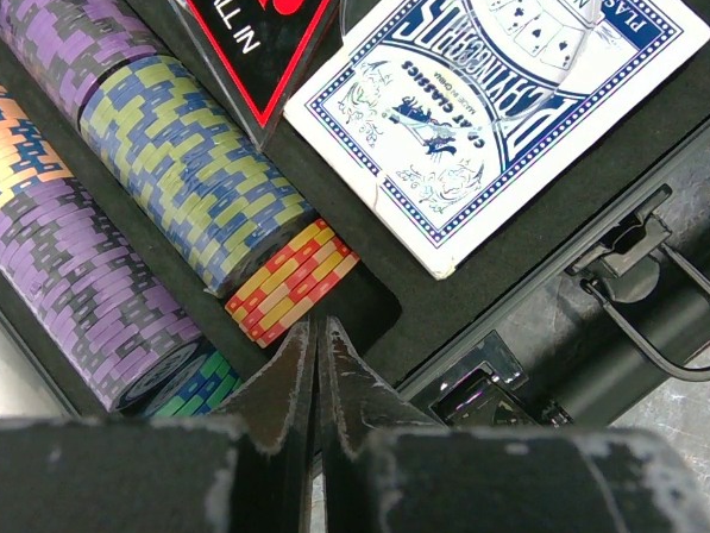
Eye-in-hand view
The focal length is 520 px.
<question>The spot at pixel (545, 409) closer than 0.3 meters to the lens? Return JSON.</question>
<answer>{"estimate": true}</answer>
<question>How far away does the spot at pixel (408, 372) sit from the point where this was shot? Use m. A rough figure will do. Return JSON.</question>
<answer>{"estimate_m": 0.15}</answer>
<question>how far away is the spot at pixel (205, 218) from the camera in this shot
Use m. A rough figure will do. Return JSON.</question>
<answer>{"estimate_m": 0.14}</answer>
